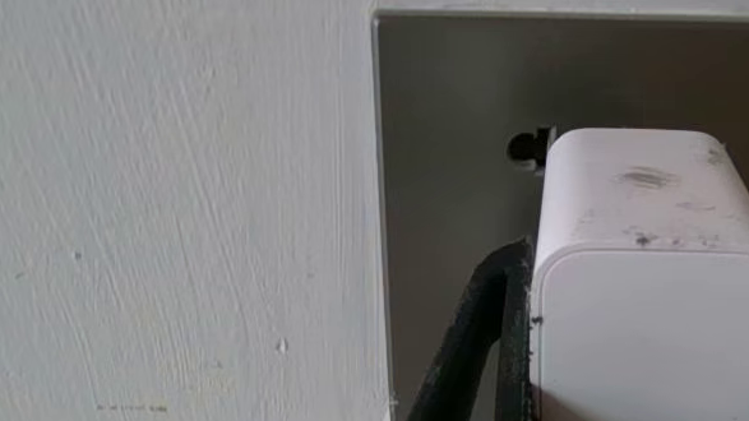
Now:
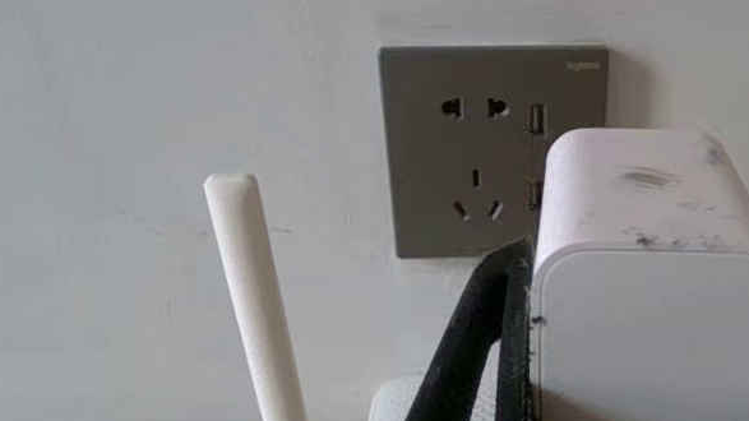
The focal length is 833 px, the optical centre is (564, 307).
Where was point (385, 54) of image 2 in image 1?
[386, 21]
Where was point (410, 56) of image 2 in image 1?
[445, 24]
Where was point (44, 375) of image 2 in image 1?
out of view
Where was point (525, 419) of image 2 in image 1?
on the gripper
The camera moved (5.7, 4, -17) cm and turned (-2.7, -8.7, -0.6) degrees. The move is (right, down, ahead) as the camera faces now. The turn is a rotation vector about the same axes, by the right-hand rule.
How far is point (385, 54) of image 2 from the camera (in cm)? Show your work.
In image 1: (386, 21)
Lens distortion: small
With the camera's turn undone = (386, 21) rotated by (2.7, 8.7, 0.6) degrees = (516, -19)
Parallax in x = 516 - 385 = 131 px
Pixels from centre = 516 - 564 = -48 px
Depth = (focal length * move right - pixels from centre * move ahead) / parallax = (833 * 5.7 - (-48) * (-17)) / 131 = (4748.1 - 816) / 131 = 3932.1 / 131 = 30.0 cm
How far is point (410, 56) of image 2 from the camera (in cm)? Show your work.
In image 1: (445, 24)
Lens distortion: small
With the camera's turn undone = (445, 24) rotated by (2.7, 8.7, 0.6) degrees = (575, -18)
Parallax in x = 575 - 410 = 165 px
Pixels from centre = 575 - 564 = 11 px
Depth = (focal length * move right - pixels from centre * move ahead) / parallax = (833 * 5.7 - 11 * (-17)) / 165 = (4748.1 - (-187)) / 165 = 4935.1 / 165 = 29.9 cm
